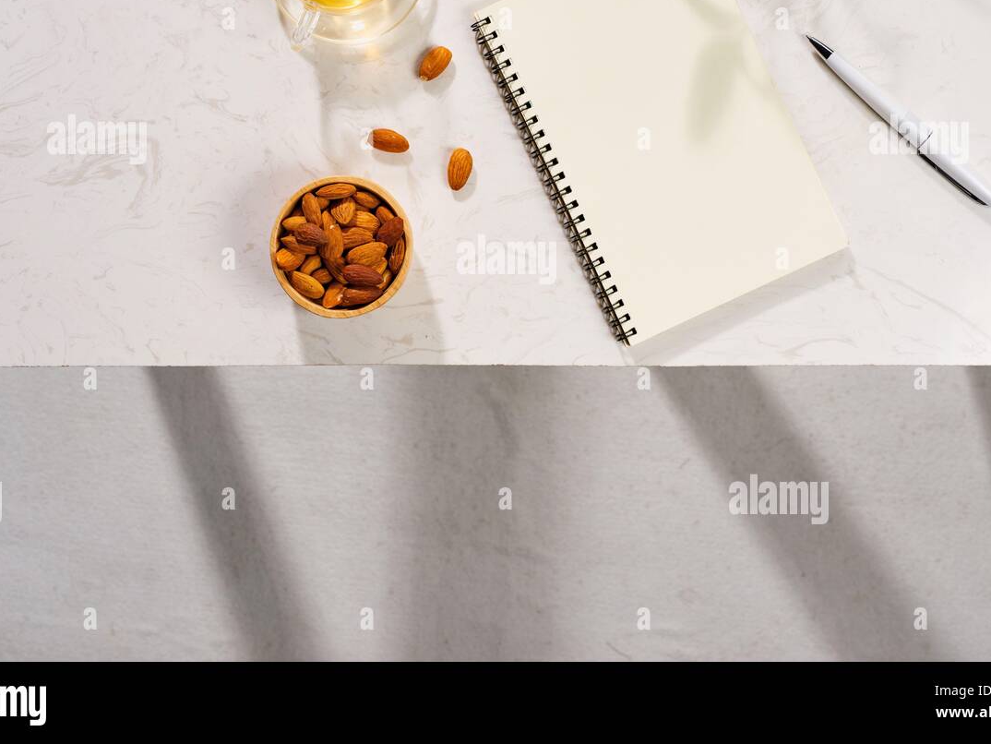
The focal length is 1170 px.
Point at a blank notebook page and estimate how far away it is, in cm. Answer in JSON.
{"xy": [665, 126], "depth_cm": 65.5}
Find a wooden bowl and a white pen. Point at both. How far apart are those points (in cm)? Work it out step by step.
Wooden bowl: at (281, 232), depth: about 62.8 cm
White pen: at (910, 129), depth: about 65.4 cm
Difference across the image: about 35.1 cm
Depth difference = 65.4 - 62.8 = 2.6 cm
Distance = sqrt(difference across the image^2 + depth difference^2) = sqrt(35.1^2 + 2.6^2) = 35.2 cm
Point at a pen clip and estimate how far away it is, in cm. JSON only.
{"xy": [950, 177], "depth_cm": 65.9}
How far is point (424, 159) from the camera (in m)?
0.658
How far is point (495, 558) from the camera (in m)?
0.675
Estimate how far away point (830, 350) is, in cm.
66.6
